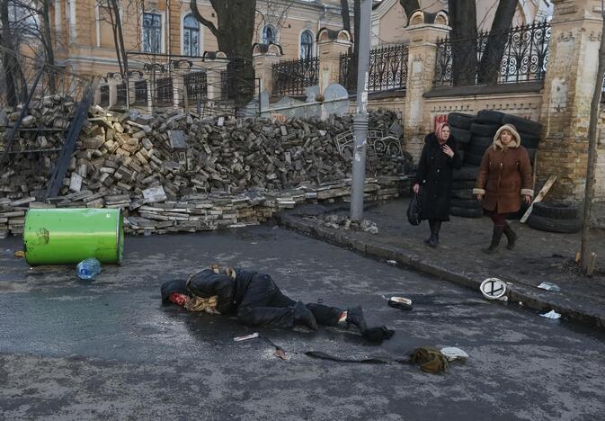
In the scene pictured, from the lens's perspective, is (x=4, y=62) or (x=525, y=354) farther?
(x=4, y=62)

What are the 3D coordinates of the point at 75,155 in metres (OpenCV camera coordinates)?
(-4.28, -1.05, 9.73)

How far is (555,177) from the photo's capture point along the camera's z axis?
31.9 ft

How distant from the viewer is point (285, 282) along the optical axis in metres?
6.20

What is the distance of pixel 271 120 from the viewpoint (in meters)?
12.9

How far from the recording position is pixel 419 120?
1306 cm

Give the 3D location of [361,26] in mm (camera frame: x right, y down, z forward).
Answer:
(975, -3020, 8453)

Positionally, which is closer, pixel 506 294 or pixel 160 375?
pixel 160 375

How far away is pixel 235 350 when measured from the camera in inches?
167

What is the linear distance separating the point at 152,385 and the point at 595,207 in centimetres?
882

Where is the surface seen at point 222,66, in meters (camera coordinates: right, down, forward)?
(-2.79, -5.04, 17.97)

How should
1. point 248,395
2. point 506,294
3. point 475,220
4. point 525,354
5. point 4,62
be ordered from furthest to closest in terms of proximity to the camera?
point 4,62, point 475,220, point 506,294, point 525,354, point 248,395

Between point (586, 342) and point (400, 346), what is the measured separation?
180 centimetres

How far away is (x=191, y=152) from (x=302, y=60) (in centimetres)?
882

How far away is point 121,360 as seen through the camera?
400 centimetres

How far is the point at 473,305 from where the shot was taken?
563 cm

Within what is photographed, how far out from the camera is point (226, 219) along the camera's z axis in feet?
31.7

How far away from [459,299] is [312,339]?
7.03 ft

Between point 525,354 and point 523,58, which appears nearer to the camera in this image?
point 525,354

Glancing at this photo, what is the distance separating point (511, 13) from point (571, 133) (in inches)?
303

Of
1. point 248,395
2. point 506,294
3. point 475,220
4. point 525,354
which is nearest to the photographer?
point 248,395

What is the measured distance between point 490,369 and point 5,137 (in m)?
9.20

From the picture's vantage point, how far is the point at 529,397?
3.61m
